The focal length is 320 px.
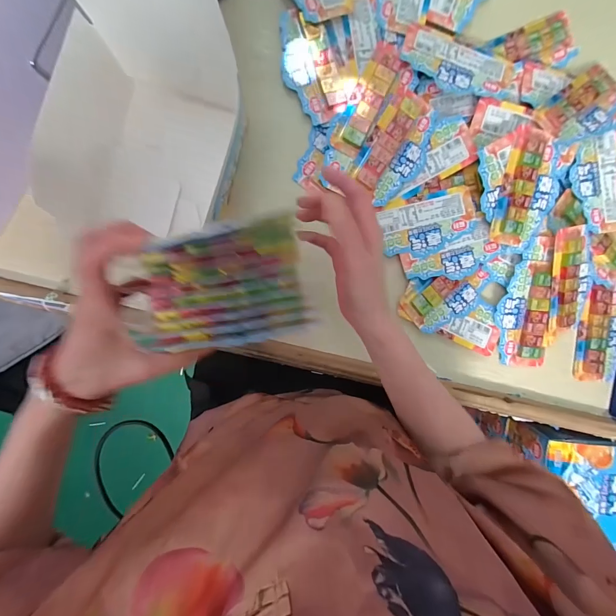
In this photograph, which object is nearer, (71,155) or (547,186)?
(71,155)

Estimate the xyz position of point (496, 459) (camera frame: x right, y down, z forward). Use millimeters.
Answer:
(173, 139, 293)

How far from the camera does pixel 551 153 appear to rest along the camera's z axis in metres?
0.411

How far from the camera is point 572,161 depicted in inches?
16.71

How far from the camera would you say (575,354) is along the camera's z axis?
1.515 ft

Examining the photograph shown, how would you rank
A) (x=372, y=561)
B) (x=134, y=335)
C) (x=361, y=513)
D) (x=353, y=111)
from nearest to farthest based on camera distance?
(x=372, y=561) → (x=361, y=513) → (x=134, y=335) → (x=353, y=111)

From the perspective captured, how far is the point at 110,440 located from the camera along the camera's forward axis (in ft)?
1.471

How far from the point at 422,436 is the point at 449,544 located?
12.8 cm

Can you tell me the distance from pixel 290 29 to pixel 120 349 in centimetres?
43.4

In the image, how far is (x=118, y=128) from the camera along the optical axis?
384 millimetres

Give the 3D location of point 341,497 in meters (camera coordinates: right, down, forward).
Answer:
(0.021, 0.120, 0.203)

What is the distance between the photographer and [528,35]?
0.423 metres

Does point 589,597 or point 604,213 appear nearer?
point 589,597

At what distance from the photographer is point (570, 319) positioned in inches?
17.06

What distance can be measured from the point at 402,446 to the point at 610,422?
40.2 centimetres

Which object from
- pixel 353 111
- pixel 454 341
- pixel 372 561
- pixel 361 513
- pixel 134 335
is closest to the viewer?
pixel 372 561

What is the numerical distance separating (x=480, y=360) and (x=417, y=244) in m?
0.187

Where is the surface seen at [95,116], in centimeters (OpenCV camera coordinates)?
(-23.4, -21.1, 35.2)

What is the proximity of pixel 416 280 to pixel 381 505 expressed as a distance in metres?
0.300

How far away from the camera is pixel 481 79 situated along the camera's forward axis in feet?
1.320

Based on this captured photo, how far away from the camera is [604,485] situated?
19.23 inches

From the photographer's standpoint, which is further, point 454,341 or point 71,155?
point 454,341

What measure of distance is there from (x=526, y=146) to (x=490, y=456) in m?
0.370
